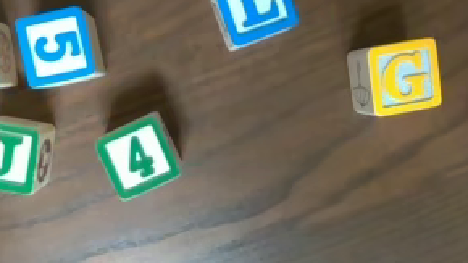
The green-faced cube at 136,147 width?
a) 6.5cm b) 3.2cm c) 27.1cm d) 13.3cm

b)

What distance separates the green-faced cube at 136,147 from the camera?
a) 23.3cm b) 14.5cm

a)

